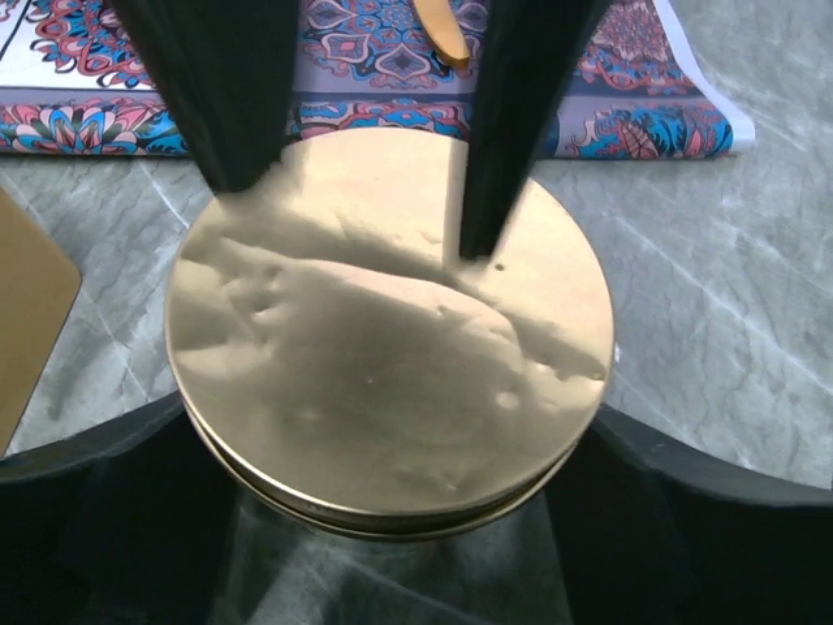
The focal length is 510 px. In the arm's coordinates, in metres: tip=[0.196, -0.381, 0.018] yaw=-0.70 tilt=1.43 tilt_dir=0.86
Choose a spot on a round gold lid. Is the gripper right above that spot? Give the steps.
Round gold lid: at (380, 378)
Where the gripper would land: (394, 376)
Gap right in the image ≈ -0.003 m
Gap up in the image ≈ -0.030 m
Image right, in the arm's axes = (cos(yaw), sin(yaw)) = (cos(-0.70), sin(-0.70)) = (0.765, -0.644)
Image up, in the arm's axes = (-sin(yaw), cos(yaw)) = (0.644, 0.765)
Move = gap right · image right + gap up · image up = -0.003 · (0.765, -0.644) + (-0.030) · (0.644, 0.765) = (-0.022, -0.021) m
Goal = tip + move = (0.196, -0.381) + (-0.022, -0.021) = (0.174, -0.402) m
Length of the move = √((-0.022)² + (-0.021)²) = 0.030 m
Lined up (within 0.02 m)? 0.030 ≥ 0.02, so no
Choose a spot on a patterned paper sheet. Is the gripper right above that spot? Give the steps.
Patterned paper sheet: at (76, 90)
Where the gripper would land: (394, 376)
Gap right in the image ≈ -0.137 m
Gap up in the image ≈ 0.125 m
Image right, in the arm's axes = (cos(yaw), sin(yaw)) = (cos(-0.70), sin(-0.70)) = (0.765, -0.644)
Image up, in the arm's axes = (-sin(yaw), cos(yaw)) = (0.644, 0.765)
Move = gap right · image right + gap up · image up = -0.137 · (0.765, -0.644) + 0.125 · (0.644, 0.765) = (-0.024, 0.184) m
Goal = tip + move = (0.196, -0.381) + (-0.024, 0.184) = (0.172, -0.197) m
Length of the move = √((-0.024)² + 0.184²) = 0.186 m
Lined up (within 0.02 m)? 0.186 ≥ 0.02, so no
